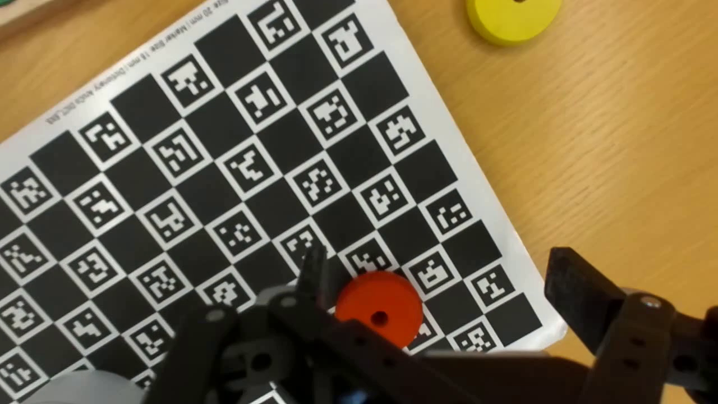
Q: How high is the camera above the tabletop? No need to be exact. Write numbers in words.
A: Eighteen centimetres
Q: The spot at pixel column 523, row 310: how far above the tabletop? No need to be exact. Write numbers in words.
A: Two centimetres
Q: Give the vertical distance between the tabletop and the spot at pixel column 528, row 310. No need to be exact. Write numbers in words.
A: Two centimetres
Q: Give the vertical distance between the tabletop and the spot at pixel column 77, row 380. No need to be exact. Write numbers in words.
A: Two centimetres
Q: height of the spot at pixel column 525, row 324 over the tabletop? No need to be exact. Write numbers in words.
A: Two centimetres
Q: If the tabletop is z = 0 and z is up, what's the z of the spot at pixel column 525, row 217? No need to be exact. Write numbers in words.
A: Zero centimetres
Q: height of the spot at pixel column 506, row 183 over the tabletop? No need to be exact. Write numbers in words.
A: Zero centimetres
